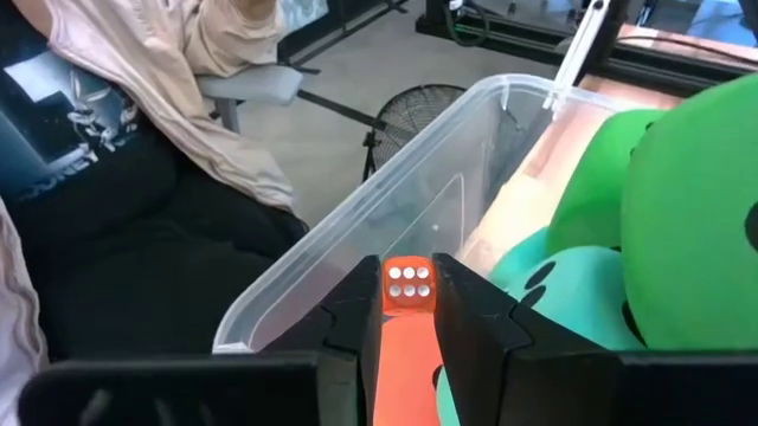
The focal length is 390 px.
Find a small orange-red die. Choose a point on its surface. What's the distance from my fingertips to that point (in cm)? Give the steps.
Where the fingertips would meet: at (413, 277), depth ≈ 10.9 cm
Small orange-red die: at (408, 282), depth ≈ 9.8 cm
Forward = object depth - fingertip depth = 9.8 - 10.9 = -1.1 cm
Right of the fingertips ≈ -0.3 cm
Down from the fingertips ≈ -0.1 cm
Total distance = sqrt(forward^2 + right^2 + down^2) = sqrt((-1.1)^2 + (-0.3)^2 + (-0.1)^2) = 1.1 cm
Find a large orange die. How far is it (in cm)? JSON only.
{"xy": [400, 367], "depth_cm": 19.6}
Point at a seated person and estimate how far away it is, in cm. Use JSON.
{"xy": [143, 141], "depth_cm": 64.7}
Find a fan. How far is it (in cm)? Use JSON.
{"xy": [413, 113], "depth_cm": 113.9}
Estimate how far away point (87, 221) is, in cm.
56.6
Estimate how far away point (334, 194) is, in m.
1.533
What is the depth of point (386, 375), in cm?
19.5
